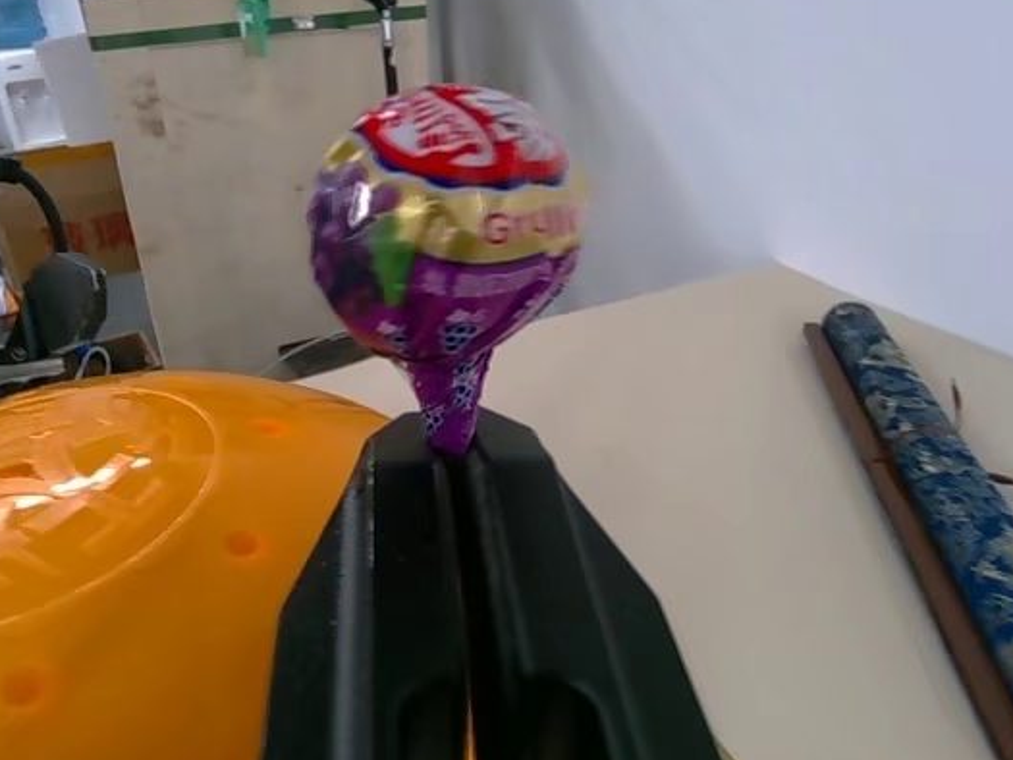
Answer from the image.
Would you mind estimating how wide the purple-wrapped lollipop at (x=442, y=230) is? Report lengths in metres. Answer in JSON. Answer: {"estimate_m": 0.029}
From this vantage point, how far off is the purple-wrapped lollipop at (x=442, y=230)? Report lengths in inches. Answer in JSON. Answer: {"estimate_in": 2.9}
